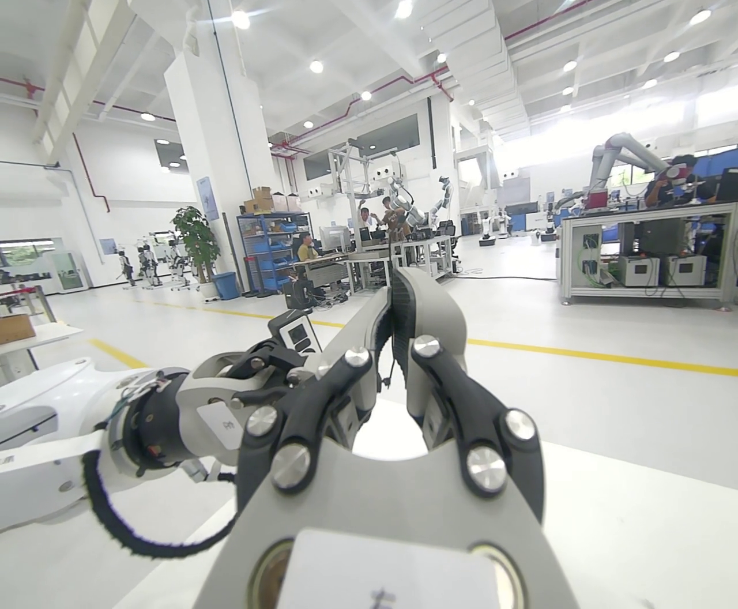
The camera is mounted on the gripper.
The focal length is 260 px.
Could you estimate how far the spot at pixel (627, 511) is from the camera? Answer in m. Round it. Format: JSON
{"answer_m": 0.3}
Could you estimate how far the spot at pixel (596, 288) is from the camera? Answer in m. Round it. Format: JSON
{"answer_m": 2.6}
Could you estimate how far the spot at pixel (609, 49) is from the camera? Answer in m. Round it. Format: JSON
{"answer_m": 5.0}
Could you estimate how far the spot at pixel (612, 35) is from the camera? Answer in m. Round it. Format: JSON
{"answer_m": 4.8}
Could you estimate how far the spot at pixel (225, 292) is from the camera? Answer in m. Round it. Format: JSON
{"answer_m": 5.0}
Could you estimate how far the spot at pixel (424, 228) is from the camera? Answer in m. Round it. Format: JSON
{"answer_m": 4.0}
